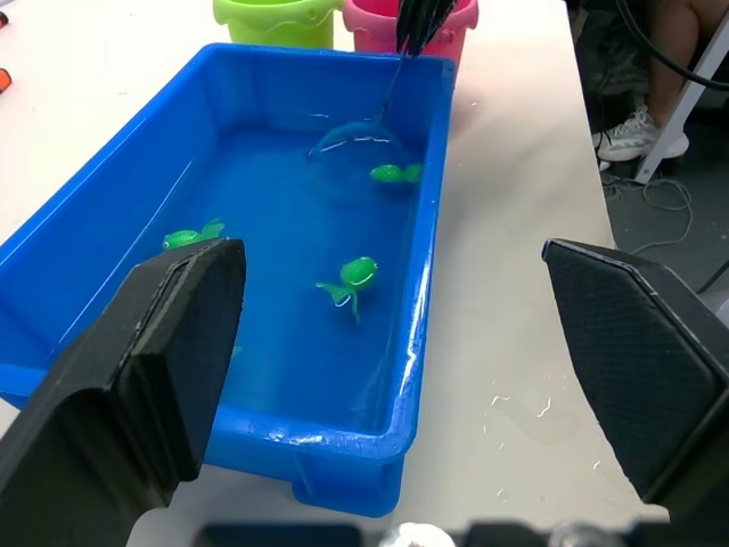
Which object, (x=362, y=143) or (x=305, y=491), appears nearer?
(x=305, y=491)

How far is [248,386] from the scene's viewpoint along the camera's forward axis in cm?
22.5

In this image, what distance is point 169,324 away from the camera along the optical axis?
6.1 cm

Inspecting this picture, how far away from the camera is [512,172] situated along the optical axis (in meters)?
0.366

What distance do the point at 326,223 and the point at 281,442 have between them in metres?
0.177

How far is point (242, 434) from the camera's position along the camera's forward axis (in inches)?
5.88

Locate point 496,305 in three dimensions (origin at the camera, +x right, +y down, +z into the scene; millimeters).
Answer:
(80, 21, 272)

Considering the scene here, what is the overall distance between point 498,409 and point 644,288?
17.8 centimetres

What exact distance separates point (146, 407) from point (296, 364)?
6.89 inches

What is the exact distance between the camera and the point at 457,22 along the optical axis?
32.6 cm

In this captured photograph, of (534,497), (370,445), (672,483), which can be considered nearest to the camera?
(672,483)

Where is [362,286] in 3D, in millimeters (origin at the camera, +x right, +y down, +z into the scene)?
(-1, 8, 255)

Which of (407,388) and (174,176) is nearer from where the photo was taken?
(407,388)

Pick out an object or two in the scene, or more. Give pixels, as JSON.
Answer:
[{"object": "far-side wall", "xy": [308, 82]}]

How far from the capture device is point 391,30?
32.8cm

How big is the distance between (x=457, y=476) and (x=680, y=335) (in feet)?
0.560

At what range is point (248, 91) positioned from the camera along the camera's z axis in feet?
1.123

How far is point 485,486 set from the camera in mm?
204
